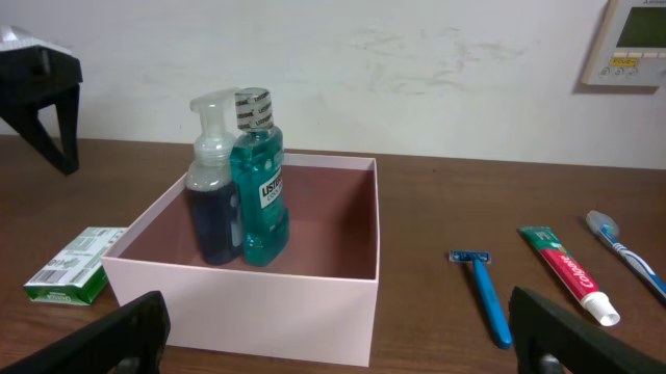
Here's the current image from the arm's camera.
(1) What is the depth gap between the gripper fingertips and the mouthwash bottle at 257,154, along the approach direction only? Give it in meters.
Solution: Roughly 0.212 meters ahead of the tips.
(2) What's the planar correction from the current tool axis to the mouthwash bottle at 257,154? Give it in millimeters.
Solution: Move 66 millimeters left and 28 millimeters down.
